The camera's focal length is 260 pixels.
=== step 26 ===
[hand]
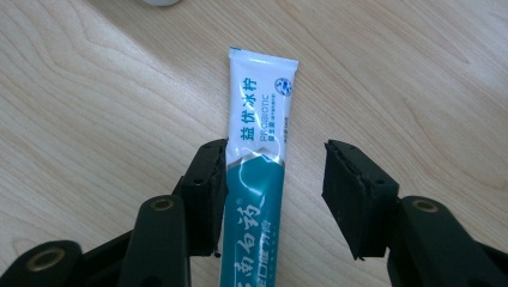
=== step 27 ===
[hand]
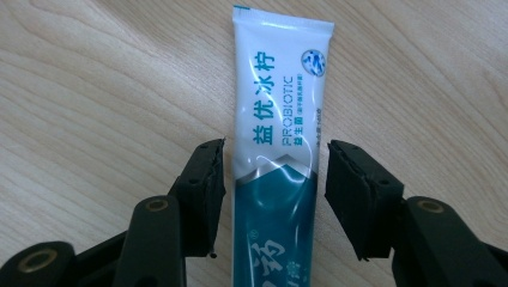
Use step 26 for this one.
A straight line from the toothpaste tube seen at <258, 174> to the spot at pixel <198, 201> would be 80 mm long.
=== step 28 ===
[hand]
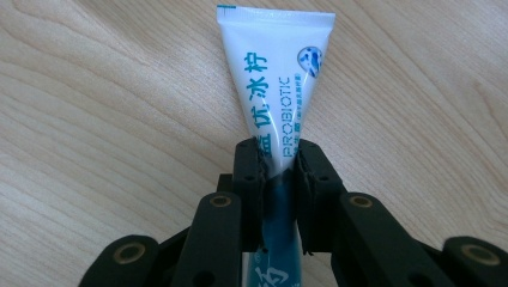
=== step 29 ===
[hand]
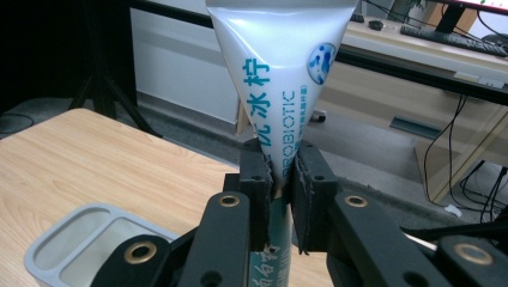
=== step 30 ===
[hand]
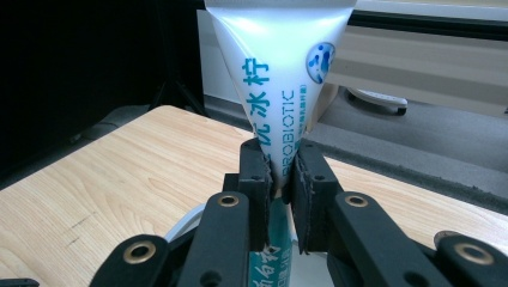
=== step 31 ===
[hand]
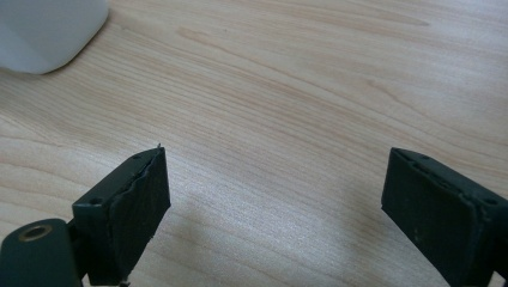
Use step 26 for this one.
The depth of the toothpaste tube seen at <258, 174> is 148 mm.
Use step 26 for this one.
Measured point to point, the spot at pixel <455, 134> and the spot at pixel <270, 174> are 143 mm apart.
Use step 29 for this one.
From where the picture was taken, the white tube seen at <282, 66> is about 74 mm away.
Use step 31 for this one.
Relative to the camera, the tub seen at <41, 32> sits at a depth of 130 mm.
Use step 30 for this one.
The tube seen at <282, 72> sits 75 mm from the camera.
